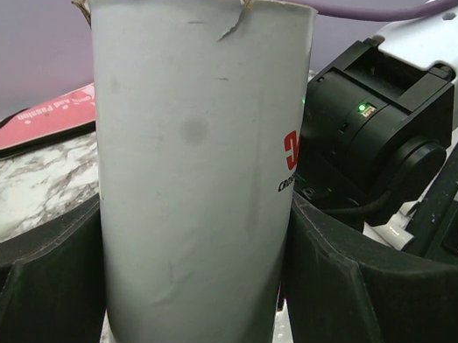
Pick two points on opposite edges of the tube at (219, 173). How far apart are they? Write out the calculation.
Real size: about 5.6 cm
Endpoints: (99, 173), (293, 173)
Apparent size = 293 - 99 = 194 px
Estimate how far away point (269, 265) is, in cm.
10.1
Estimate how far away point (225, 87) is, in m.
0.077
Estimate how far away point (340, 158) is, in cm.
19.4
